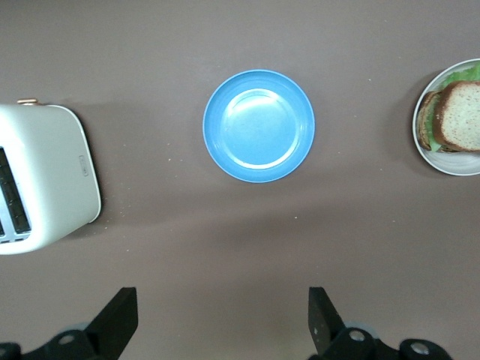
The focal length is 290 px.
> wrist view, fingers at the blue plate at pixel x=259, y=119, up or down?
up
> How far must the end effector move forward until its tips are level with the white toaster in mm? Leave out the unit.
275
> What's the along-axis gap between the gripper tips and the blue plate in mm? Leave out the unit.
382
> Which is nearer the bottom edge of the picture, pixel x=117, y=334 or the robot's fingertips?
pixel x=117, y=334
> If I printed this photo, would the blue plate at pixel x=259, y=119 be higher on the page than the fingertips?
yes
